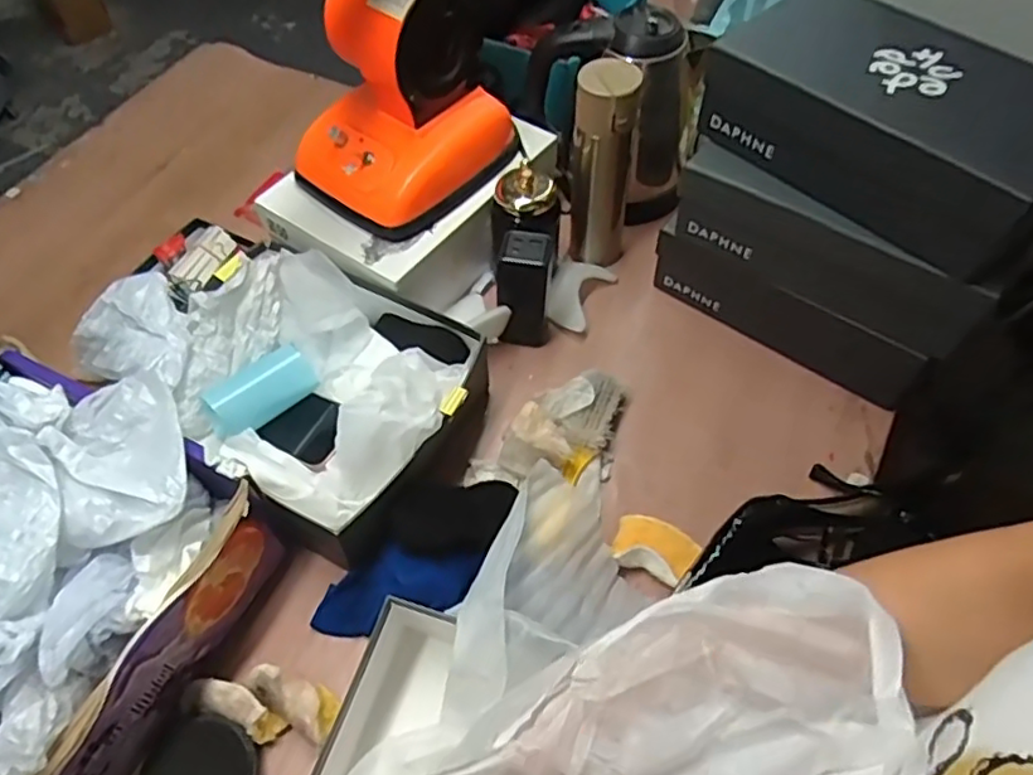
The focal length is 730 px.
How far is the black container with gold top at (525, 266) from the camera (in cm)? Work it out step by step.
Edge pixels: (529, 165), (513, 344)
Actual size ~ 20.0 cm
Size in the image = sqrt((529 - 513)**2 + (344 - 165)**2) = 180 px
Distance = focal length * actual size / size in the image = 730 * 20.0 / 180 = 81.1 cm
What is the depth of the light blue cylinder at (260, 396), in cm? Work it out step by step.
Edge pixels: (210, 423), (310, 362)
Actual size ~ 12.0 cm
Size in the image = sqrt((310 - 210)**2 + (423 - 362)**2) = 117 px
Distance = focal length * actual size / size in the image = 730 * 12.0 / 117 = 74.9 cm
